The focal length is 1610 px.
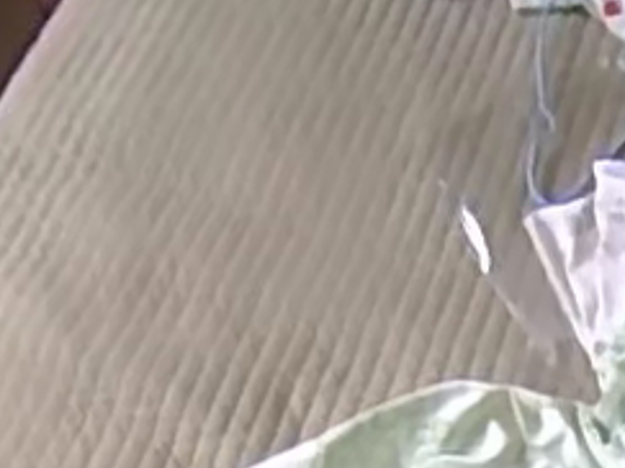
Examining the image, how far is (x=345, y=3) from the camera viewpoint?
135.6cm

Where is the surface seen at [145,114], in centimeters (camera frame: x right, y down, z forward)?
(-12.9, -9.3, 128.4)

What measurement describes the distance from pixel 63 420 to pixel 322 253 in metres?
0.23

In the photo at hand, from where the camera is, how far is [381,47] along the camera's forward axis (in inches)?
52.20

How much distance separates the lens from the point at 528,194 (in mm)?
1233

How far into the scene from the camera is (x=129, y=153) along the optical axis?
126.0cm

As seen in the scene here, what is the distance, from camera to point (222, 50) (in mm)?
1328

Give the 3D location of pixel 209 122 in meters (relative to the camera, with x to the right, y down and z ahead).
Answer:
(-0.079, -0.087, 1.279)

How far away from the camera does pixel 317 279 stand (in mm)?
1193

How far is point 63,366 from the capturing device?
1.15 m

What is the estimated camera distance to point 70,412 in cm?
112.4

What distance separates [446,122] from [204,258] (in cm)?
22.7

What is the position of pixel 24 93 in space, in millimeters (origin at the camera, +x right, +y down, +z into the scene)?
(-226, -110, 1318)

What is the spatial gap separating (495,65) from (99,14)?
331 millimetres

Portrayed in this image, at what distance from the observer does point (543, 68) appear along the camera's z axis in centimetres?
130.9
